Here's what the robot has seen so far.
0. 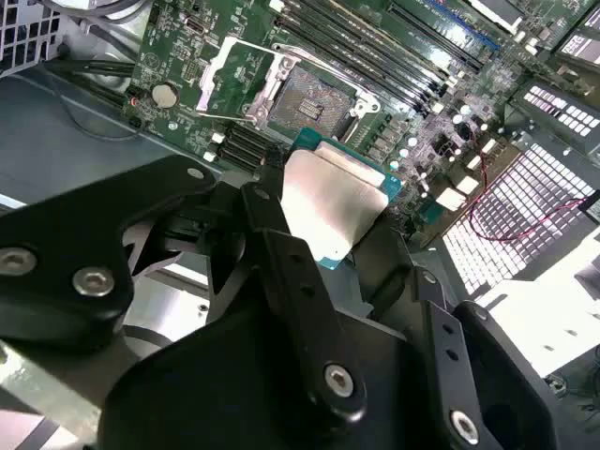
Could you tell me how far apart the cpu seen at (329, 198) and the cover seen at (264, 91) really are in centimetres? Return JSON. {"answer_cm": 19.2}
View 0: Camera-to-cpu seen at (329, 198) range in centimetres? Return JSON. {"answer_cm": 14.5}
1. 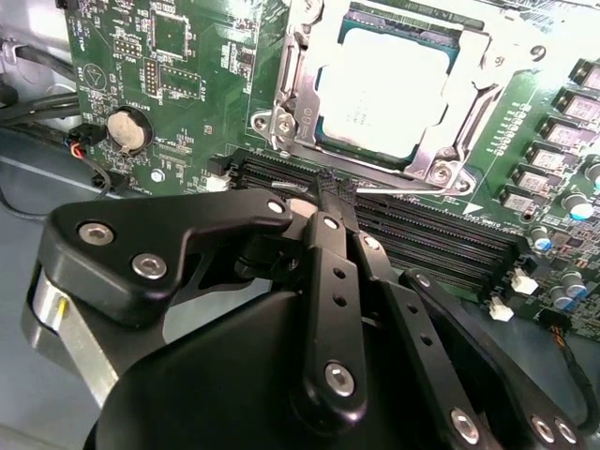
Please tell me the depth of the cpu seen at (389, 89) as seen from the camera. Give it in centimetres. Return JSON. {"answer_cm": 14.0}
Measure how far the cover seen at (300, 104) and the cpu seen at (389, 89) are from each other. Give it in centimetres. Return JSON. {"answer_cm": 3.6}
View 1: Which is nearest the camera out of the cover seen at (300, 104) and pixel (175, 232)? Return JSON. {"answer": "pixel (175, 232)"}
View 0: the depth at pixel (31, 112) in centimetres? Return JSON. {"answer_cm": 27.9}
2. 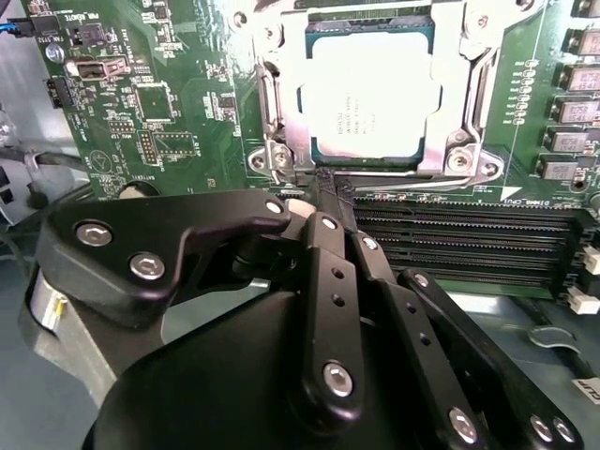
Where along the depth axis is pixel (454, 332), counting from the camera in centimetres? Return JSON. {"answer_cm": 10.0}
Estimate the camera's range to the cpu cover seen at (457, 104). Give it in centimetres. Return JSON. {"answer_cm": 12.9}
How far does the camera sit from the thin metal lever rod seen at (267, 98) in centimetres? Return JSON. {"answer_cm": 14.3}
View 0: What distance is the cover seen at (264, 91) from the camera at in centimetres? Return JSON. {"answer_cm": 30.5}
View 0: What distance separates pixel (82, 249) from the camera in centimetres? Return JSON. {"answer_cm": 6.4}
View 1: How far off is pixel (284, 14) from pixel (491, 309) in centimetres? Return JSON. {"answer_cm": 16.0}
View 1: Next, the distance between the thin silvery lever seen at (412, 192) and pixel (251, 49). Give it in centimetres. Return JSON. {"answer_cm": 9.3}
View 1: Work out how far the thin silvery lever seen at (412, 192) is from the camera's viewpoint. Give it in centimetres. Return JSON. {"answer_cm": 16.8}
